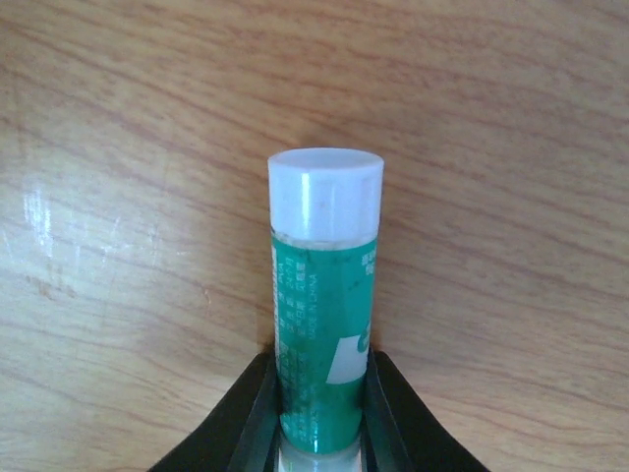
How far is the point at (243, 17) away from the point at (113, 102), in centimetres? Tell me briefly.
Roughly 2.8 cm.

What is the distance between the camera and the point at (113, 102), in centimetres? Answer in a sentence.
It's roughly 6.9 cm from the lens.

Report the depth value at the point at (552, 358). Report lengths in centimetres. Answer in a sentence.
Its depth is about 9.7 cm.

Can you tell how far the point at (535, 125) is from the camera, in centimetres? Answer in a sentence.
Its depth is about 7.3 cm.

